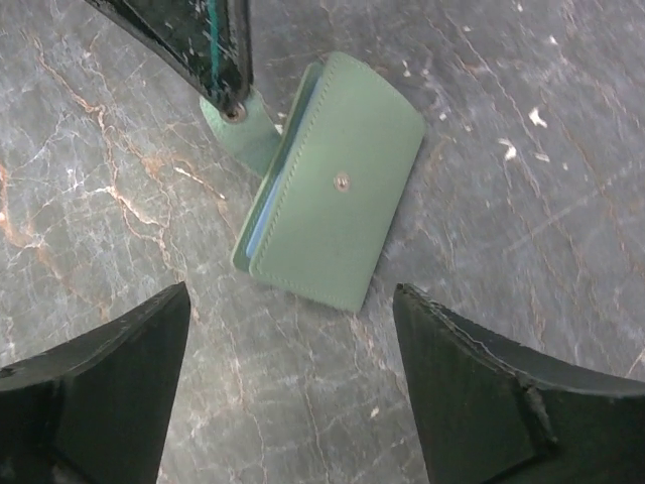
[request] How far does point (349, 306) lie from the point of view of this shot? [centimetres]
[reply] 22.1
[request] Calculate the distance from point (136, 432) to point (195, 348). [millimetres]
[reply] 137
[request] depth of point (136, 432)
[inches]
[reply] 3.8
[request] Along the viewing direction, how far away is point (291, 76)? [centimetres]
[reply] 24.7
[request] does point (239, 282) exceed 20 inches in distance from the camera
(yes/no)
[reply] No
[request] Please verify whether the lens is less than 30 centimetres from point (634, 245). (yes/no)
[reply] Yes
